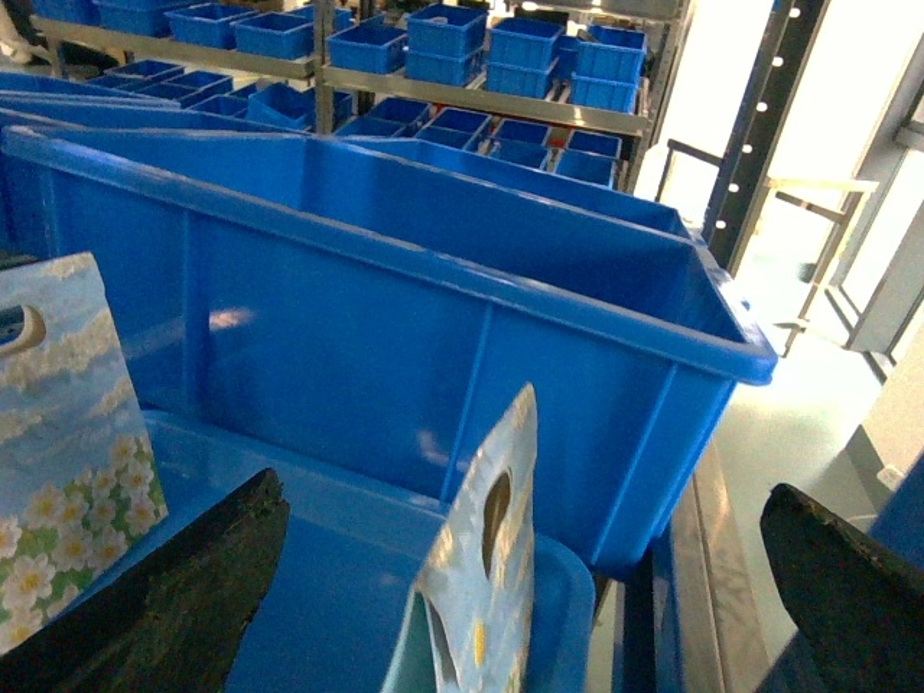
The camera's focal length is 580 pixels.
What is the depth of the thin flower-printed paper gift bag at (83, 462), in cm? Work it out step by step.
Physical span: about 16.2 cm
Opposite edges: (83, 254), (83, 589)
Apparent span = 589 - 254 = 335 px
Distance from the camera = focal length * physical span / apparent span = 580 * 16.2 / 335 = 28.0 cm
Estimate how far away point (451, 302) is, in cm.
30.9
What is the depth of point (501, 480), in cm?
19.2
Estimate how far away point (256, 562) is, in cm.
8.7
